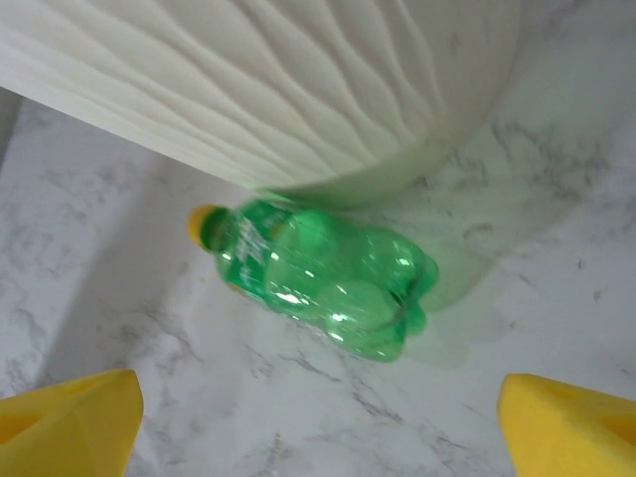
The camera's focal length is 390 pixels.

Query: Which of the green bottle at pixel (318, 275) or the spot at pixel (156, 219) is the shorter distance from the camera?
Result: The green bottle at pixel (318, 275).
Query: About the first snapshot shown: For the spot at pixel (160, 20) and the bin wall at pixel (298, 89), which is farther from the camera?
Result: The bin wall at pixel (298, 89).
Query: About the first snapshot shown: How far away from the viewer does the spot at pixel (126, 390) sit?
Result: 87mm.
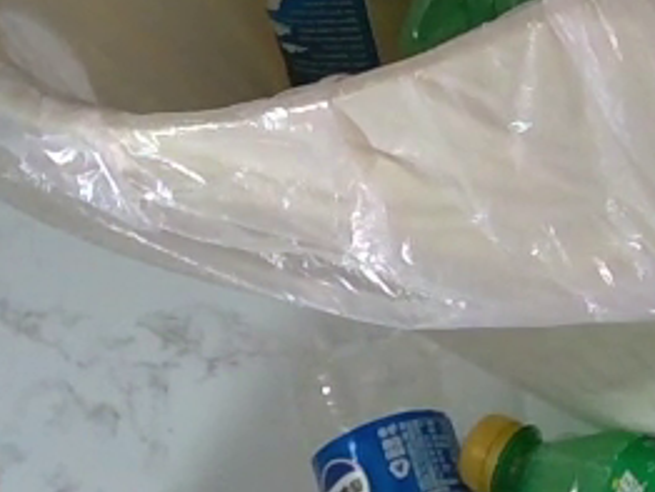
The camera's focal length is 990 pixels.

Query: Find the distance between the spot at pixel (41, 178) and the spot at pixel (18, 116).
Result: 11mm.
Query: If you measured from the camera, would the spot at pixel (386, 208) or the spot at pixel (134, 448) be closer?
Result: The spot at pixel (386, 208).
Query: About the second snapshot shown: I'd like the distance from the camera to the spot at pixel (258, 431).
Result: 487mm.
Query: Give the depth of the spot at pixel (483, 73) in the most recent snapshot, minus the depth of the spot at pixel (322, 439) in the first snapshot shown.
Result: -101mm.
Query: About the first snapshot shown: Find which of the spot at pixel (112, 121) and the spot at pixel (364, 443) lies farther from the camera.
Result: The spot at pixel (364, 443).
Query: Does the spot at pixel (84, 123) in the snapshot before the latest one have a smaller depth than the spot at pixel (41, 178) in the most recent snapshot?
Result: No.
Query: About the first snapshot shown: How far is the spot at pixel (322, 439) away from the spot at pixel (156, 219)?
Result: 239mm.
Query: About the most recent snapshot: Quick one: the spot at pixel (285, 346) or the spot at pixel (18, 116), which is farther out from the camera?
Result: The spot at pixel (285, 346).
